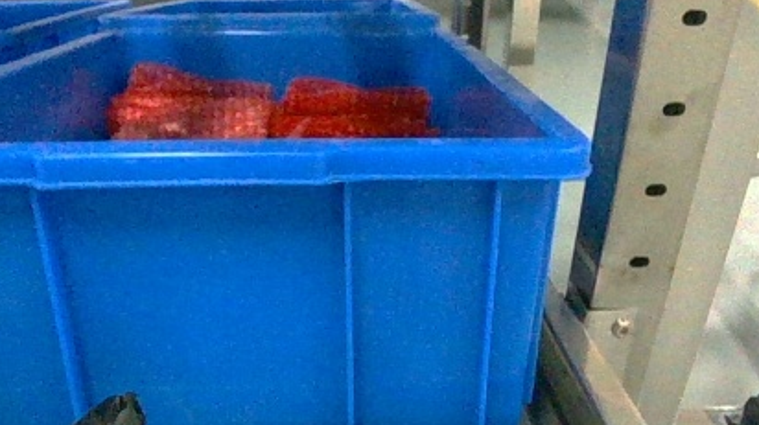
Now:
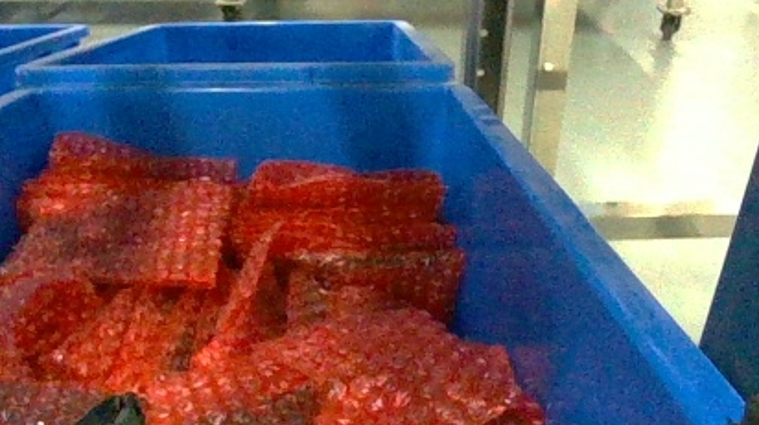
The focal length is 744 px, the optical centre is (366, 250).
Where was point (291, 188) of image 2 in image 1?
[315, 97]
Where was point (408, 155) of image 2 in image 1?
[403, 82]
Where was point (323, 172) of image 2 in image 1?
[339, 86]
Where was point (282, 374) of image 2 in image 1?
hidden
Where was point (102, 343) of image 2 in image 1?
hidden
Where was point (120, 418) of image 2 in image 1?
on the gripper
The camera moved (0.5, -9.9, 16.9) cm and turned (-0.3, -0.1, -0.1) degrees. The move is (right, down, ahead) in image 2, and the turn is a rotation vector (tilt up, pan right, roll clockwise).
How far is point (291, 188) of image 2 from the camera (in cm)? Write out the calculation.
Same point in image 1: (315, 97)
Lens distortion: small
With the camera's turn undone = (315, 97) rotated by (0.3, 0.1, 0.1) degrees = (317, 93)
Shift in y = 93 - 188 = -95 px
Pixels from centre = 93 - 250 = -157 px
Depth = (focal length · move down - pixels from centre · move ahead) / shift = (744 · (-9.9) - (-157) · 16.9) / (-95) = (-7365.6 - (-2653.3)) / (-95) = -4712.3 / (-95) = 49.6 cm
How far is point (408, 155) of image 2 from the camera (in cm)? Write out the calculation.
Same point in image 1: (403, 82)
Lens distortion: small
With the camera's turn undone = (403, 82) rotated by (0.3, 0.1, 0.1) degrees = (405, 78)
Shift in y = 78 - 155 = -77 px
Pixels from centre = 78 - 250 = -172 px
Depth = (focal length · move down - pixels from centre · move ahead) / shift = (744 · (-9.9) - (-172) · 16.9) / (-77) = (-7365.6 - (-2906.8)) / (-77) = -4458.8 / (-77) = 57.9 cm
